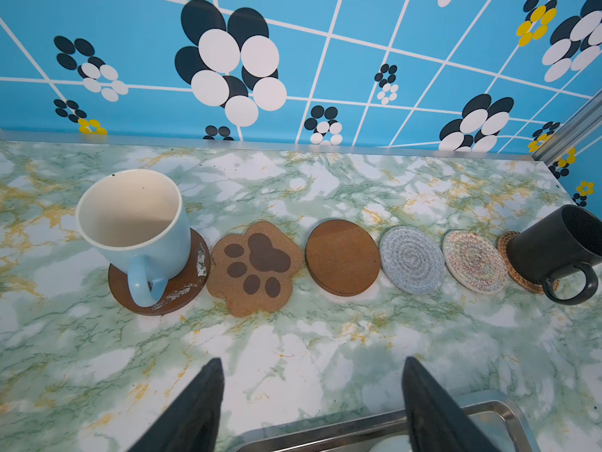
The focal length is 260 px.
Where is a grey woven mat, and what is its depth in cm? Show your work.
Location: (413, 260)
Edges: (406, 226), (418, 294)
Size in pixels = √((418 - 406)² + (294 - 226)²) = 69 px
Actual size ≈ 10.4 cm
Distance from the camera = focal length · actual size / size in pixels = 260 · 10.4 / 69 = 39.2 cm
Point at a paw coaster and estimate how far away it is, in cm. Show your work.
Location: (252, 270)
Edges: (222, 237), (287, 302)
Size in pixels = √((287 - 222)² + (302 - 237)²) = 92 px
Actual size ≈ 12.3 cm
Distance from the camera = focal length · actual size / size in pixels = 260 · 12.3 / 92 = 34.8 cm
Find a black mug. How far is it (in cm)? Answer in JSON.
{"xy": [559, 245], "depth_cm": 37.0}
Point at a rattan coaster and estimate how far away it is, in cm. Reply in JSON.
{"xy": [507, 245], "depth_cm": 45.8}
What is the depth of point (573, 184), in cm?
62.9
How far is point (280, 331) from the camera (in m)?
0.325
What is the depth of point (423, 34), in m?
0.406
